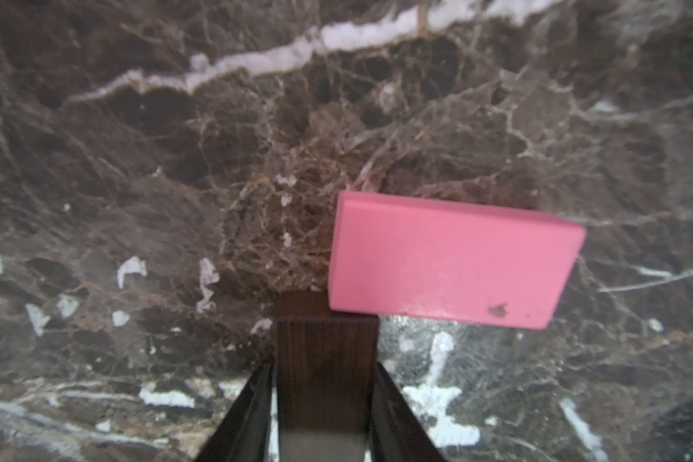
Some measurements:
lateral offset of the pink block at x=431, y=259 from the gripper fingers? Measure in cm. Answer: Best guess: 2.8 cm to the right.
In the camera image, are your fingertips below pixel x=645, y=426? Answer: No.
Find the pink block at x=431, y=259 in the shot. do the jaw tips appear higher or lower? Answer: In the shot, the jaw tips appear lower than the pink block at x=431, y=259.
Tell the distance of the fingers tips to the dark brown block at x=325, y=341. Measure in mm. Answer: The gap is 30 mm.
